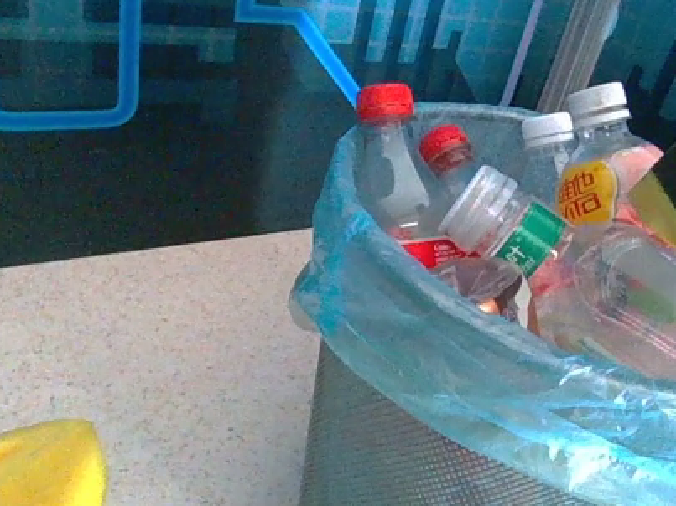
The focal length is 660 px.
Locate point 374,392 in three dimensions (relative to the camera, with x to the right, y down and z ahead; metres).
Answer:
(0.018, 0.064, 0.304)

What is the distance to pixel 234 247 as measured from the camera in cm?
73.8

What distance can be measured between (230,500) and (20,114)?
1.196 ft

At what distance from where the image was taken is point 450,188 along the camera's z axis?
0.341 m

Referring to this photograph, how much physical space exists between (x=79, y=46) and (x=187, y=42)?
91 millimetres

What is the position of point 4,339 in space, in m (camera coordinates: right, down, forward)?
(-0.277, 0.071, 0.569)

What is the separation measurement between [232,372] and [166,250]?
0.189 meters

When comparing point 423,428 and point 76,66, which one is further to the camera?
point 76,66

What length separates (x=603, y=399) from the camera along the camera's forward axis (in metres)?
0.224

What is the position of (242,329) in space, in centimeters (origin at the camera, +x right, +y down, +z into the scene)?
(-8.9, 7.1, 63.0)

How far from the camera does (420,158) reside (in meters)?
0.345

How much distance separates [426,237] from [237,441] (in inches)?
11.21

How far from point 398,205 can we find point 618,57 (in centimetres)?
59.0

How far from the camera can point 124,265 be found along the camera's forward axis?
0.677 m

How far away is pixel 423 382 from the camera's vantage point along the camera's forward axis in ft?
0.796

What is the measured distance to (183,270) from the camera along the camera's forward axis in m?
0.686

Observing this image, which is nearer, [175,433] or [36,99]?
[175,433]

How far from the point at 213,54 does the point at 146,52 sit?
62 millimetres

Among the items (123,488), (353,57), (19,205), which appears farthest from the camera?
(353,57)

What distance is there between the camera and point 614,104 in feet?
1.095

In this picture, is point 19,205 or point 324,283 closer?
point 324,283

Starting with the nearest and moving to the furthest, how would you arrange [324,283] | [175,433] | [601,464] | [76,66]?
1. [601,464]
2. [324,283]
3. [175,433]
4. [76,66]

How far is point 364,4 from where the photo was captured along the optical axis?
0.659 metres
